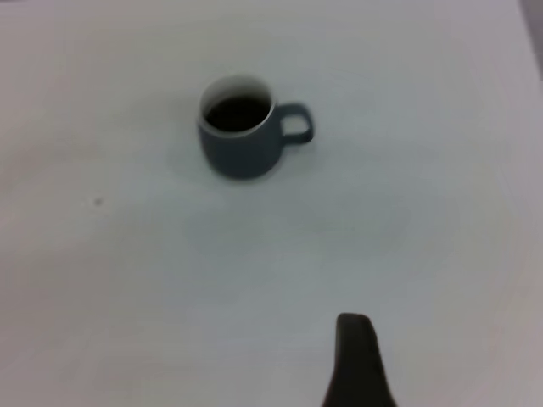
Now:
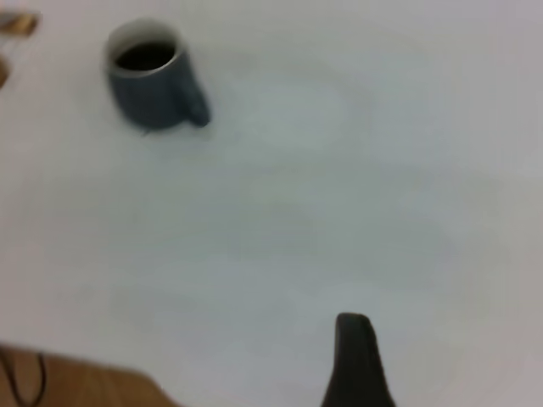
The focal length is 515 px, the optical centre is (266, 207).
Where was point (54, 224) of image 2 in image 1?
[19, 305]
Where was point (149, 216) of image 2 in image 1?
[112, 279]
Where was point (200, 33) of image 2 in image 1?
[130, 82]
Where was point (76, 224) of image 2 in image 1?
[41, 301]
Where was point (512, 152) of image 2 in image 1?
[448, 148]
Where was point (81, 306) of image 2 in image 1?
[61, 384]
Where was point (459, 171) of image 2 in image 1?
[402, 177]
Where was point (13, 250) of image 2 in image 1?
out of view
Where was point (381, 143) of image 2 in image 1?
[325, 162]
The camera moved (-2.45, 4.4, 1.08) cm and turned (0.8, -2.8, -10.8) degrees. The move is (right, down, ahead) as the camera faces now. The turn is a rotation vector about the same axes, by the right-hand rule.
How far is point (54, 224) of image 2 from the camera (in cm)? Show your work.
Same point in image 1: (19, 305)
Lens distortion: small
Corrected for the turn = (19, 305) rotated by (-0.8, 2.8, 10.8) degrees = (34, 265)
Disparity in y = 265 - 224 = 41 px
Pixels from centre = 265 - 207 = 58 px
Depth = (focal length * move down - pixels from centre * move ahead) / disparity = (515 * 4.4 - 58 * 1.08) / 41 = (2266 - 62.64) / 41 = 2203.36 / 41 = 53.7 cm
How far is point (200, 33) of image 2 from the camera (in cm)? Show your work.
Same point in image 1: (130, 82)
Lens distortion: small
Corrected for the turn = (130, 82) rotated by (-0.8, 2.8, 10.8) degrees = (182, 70)
Disparity in y = 70 - 33 = 37 px
Pixels from centre = 70 - 207 = -137 px
Depth = (focal length * move down - pixels from centre * move ahead) / disparity = (515 * 4.4 - (-137) * 1.08) / 37 = (2266 - (-147.96)) / 37 = 2413.96 / 37 = 65.2 cm
